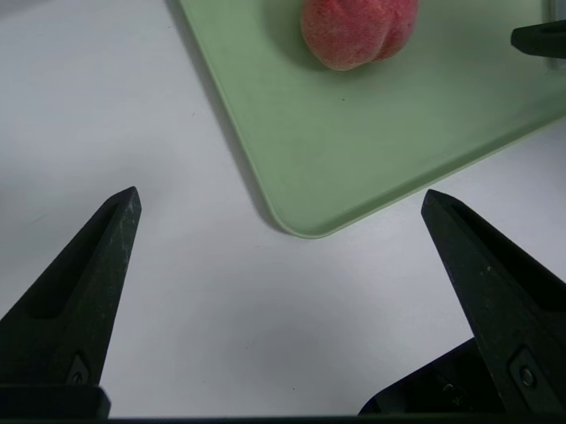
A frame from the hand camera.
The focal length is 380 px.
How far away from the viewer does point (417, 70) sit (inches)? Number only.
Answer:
12.1
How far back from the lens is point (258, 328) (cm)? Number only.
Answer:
28.4
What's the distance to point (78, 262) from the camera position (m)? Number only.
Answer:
0.086
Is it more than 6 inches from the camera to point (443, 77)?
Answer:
Yep
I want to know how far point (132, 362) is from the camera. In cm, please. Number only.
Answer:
26.1
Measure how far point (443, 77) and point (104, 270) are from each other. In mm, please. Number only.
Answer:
307
